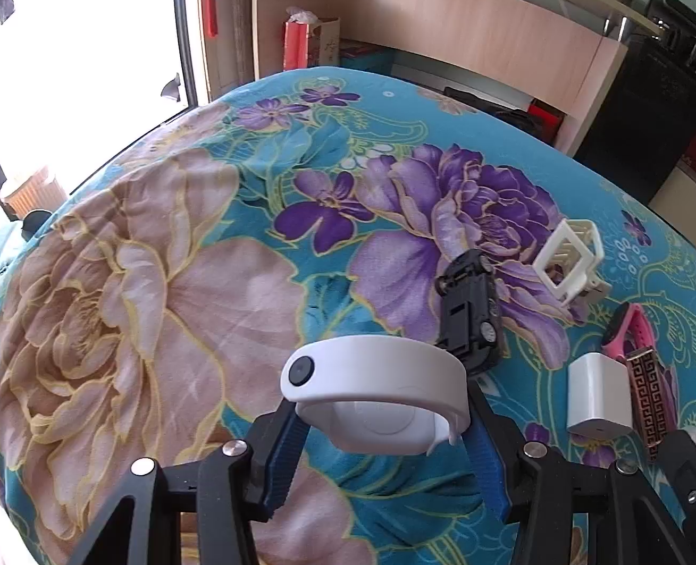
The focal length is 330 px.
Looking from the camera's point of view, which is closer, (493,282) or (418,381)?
(418,381)

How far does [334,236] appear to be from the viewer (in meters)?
0.20

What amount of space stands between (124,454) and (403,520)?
0.14m

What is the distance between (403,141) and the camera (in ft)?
0.90

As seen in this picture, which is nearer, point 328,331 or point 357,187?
point 328,331

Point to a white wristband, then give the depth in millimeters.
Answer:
[376,369], 84 millimeters

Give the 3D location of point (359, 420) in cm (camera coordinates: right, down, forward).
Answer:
(0.3, 4.8, 10.7)

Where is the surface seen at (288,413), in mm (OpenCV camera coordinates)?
(-18, 38, 90)

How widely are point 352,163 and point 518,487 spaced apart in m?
0.24

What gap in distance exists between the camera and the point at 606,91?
52.6 centimetres

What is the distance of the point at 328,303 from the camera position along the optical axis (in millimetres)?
175

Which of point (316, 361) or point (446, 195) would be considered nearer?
point (316, 361)

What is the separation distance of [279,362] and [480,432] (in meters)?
0.10

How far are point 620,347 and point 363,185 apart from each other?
0.21 metres

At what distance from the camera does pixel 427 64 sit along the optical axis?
1.28 m

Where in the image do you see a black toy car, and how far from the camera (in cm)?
(469, 313), 15.1 cm

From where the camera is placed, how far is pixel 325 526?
11.1cm

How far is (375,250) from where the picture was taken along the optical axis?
0.20 m

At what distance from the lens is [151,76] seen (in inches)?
41.13
